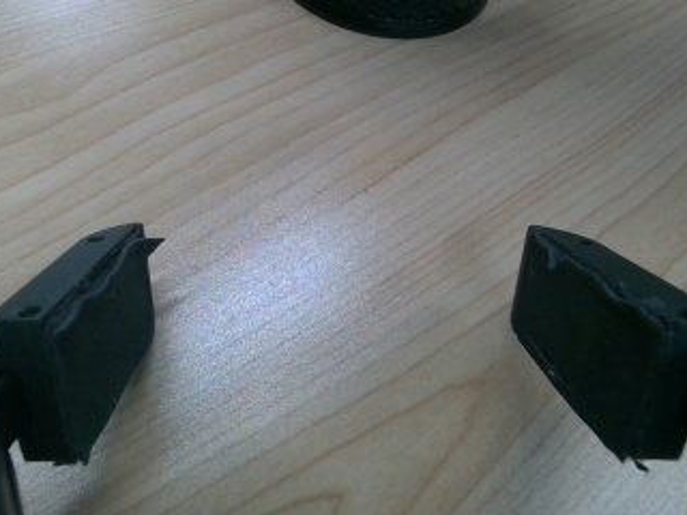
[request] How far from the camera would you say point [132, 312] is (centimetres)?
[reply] 8.2 centimetres
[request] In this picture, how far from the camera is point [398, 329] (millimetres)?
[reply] 111 millimetres
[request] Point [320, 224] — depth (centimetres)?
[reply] 12.1 centimetres
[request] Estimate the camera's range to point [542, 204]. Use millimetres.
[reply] 136 millimetres
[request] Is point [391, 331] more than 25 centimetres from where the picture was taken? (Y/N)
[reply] N
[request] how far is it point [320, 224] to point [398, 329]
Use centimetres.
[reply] 3.3 centimetres
